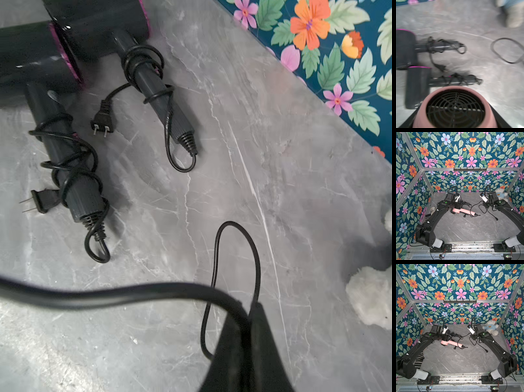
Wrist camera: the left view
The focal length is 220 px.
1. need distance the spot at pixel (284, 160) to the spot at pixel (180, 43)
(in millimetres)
about 267 mm
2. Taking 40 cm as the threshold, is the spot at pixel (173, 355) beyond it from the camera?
no
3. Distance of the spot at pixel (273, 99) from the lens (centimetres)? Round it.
about 38 cm
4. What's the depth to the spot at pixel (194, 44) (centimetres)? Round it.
about 40 cm
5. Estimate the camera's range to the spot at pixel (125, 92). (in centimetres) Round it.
about 36 cm
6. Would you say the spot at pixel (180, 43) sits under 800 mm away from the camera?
yes
